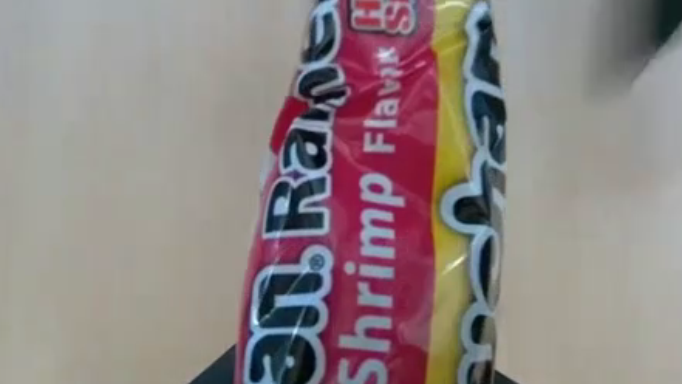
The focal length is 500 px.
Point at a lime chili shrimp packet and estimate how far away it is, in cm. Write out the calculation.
Position in the image: (370, 267)
Edge pixels: (252, 247), (499, 255)
Size in the image = sqrt((499 - 252)^2 + (255 - 247)^2) = 247 px
Actual size: about 3.3 cm
Depth = focal length * actual size / size in the image = 500 * 3.3 / 247 = 6.7 cm
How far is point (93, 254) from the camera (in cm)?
17.5
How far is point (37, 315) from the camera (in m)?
0.17
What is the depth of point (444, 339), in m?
0.06
